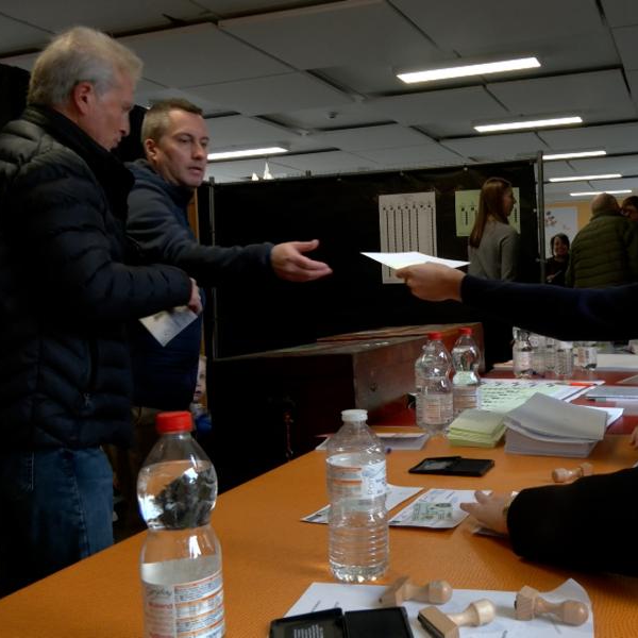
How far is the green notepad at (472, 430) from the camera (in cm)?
161.0
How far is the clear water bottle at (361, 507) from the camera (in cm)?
94.5
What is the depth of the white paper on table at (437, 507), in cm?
115.1
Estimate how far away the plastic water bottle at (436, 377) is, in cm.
201.0
